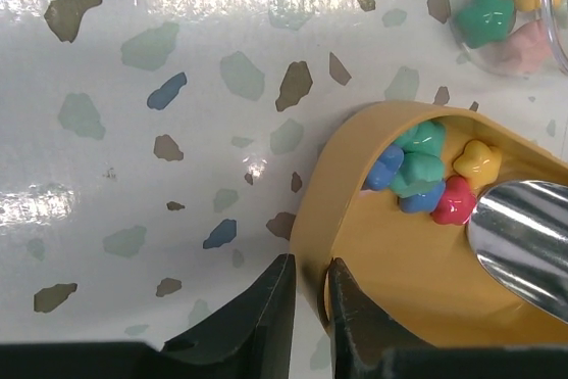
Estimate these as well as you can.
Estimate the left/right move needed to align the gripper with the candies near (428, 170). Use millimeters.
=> About 45 millimeters right.
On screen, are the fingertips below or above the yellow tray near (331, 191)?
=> The fingertips appear below the yellow tray near (331, 191) in the photo.
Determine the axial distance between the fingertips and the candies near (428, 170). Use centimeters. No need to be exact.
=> Roughly 3 centimeters.
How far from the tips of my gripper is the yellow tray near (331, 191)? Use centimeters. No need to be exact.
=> That's about 3 centimeters.
